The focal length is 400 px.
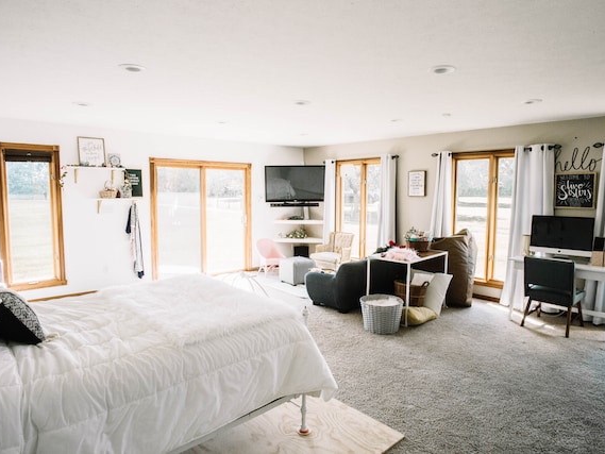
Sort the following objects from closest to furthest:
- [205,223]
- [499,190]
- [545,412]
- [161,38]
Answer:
[161,38], [545,412], [499,190], [205,223]

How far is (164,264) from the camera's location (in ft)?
21.7

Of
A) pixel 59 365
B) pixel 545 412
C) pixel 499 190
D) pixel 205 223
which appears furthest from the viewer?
pixel 205 223

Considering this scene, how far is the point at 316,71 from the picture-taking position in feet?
9.67

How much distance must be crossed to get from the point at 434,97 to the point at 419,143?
8.77 feet

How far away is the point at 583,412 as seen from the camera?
2812mm

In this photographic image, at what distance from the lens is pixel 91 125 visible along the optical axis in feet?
18.1

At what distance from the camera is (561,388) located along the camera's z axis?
10.3 ft

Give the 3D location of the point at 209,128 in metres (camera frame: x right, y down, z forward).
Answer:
(-1.31, -1.41, 5.66)

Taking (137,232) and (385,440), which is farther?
(137,232)

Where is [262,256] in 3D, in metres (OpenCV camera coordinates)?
(-0.74, 0.55, 7.30)

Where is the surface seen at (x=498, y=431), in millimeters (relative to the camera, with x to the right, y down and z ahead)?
(1285, 1341, 2587)

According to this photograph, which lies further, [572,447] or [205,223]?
[205,223]

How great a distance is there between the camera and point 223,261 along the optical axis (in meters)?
7.35

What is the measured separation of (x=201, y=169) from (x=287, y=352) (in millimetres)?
5120

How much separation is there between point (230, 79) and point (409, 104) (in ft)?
6.22

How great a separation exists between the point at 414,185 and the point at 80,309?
5131 mm

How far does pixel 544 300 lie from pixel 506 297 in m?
1.04

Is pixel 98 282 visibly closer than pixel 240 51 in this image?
No

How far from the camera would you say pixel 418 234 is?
5516mm

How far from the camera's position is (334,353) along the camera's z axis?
12.5ft

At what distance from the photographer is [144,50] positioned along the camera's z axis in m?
2.51

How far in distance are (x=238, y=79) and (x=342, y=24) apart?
1296mm
